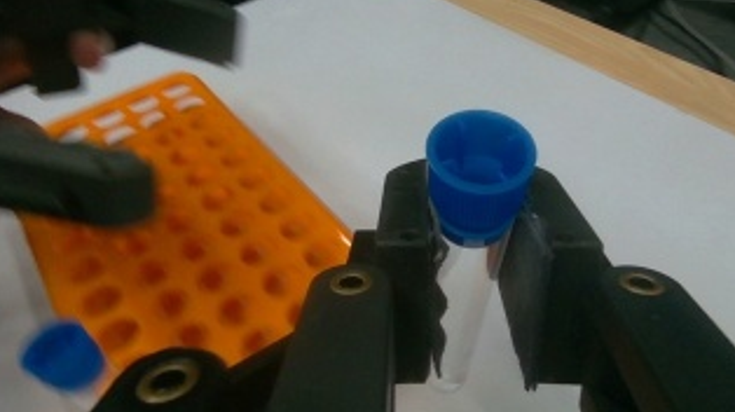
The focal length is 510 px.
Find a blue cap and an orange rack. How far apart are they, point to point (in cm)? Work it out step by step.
Blue cap: pixel (481, 146), depth ≈ 7.2 cm
Orange rack: pixel (195, 277), depth ≈ 23.4 cm
Offset across the image ≈ 12.2 cm
Depth offset = 23.4 - 7.2 = 16.2 cm
Total distance = √(offset across the image² + depth offset²) = √(12.2² + 16.2²) = 20.3 cm
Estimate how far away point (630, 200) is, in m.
0.321
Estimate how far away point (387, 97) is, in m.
0.406
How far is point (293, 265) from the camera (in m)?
0.237
